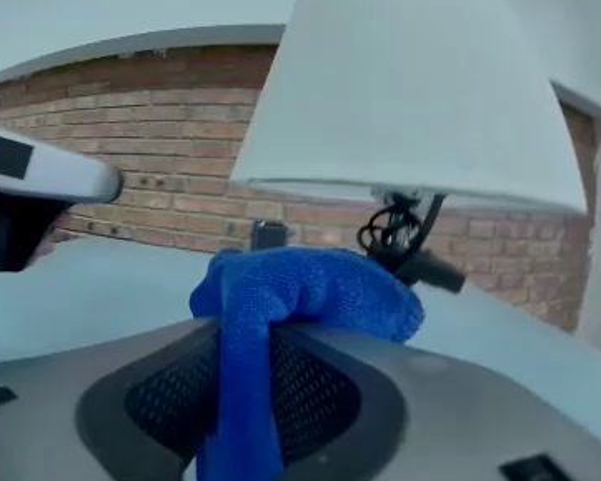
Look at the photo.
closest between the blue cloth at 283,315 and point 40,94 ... The blue cloth at 283,315
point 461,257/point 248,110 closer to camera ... Point 248,110
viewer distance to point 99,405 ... 4.3 centimetres
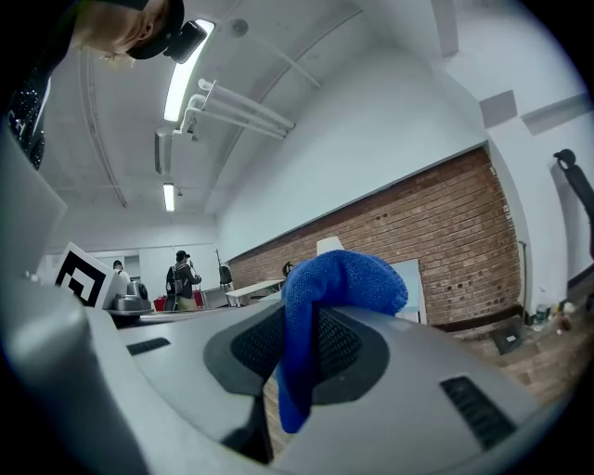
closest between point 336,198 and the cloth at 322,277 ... The cloth at 322,277
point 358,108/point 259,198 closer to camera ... Point 358,108
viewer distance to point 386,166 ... 102.0 centimetres
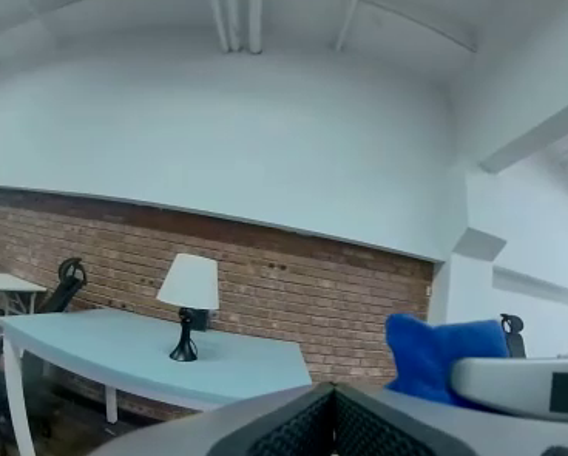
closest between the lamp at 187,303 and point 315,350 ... The lamp at 187,303
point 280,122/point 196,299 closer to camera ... Point 196,299
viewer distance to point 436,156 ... 157.2 centimetres
